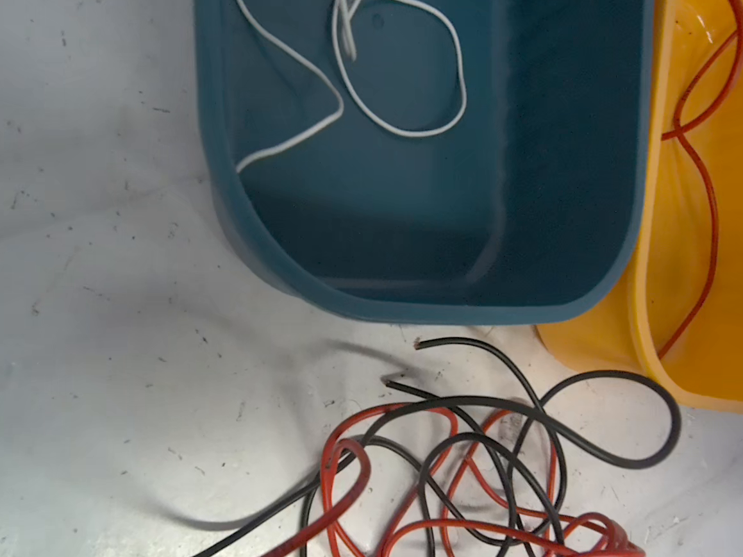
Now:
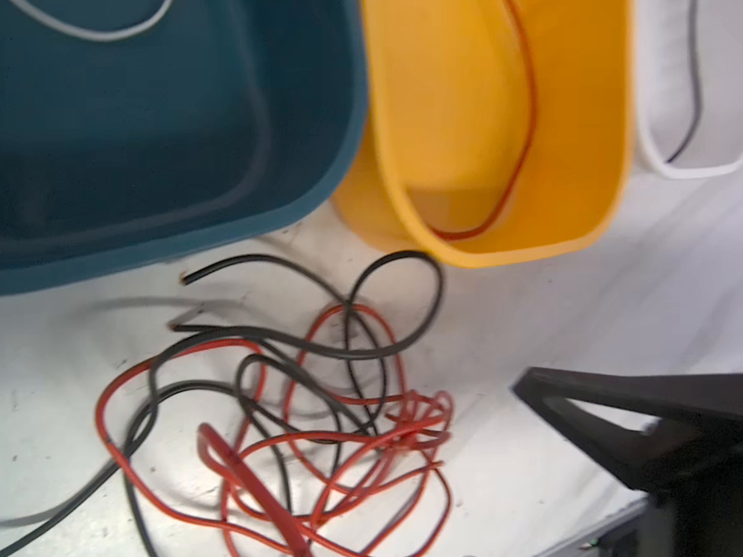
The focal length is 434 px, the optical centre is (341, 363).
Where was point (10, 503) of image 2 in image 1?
[204, 506]
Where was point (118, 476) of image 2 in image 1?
[294, 511]
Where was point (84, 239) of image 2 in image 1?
[341, 286]
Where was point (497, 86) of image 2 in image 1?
[676, 245]
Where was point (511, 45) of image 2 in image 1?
[694, 214]
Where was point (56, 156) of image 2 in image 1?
[342, 213]
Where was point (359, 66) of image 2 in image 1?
[638, 205]
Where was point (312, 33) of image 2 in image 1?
[585, 169]
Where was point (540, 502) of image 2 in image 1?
out of view
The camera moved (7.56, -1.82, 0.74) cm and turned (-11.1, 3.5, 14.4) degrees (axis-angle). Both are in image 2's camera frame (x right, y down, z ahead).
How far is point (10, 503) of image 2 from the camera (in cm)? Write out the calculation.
Match in image 1: (204, 506)
Lens distortion: small, but non-square pixels can throw off triangulation
Depth: about 16.8 cm
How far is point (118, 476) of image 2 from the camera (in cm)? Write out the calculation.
Match in image 1: (294, 511)
Lens distortion: small, but non-square pixels can throw off triangulation
Depth: about 18.6 cm
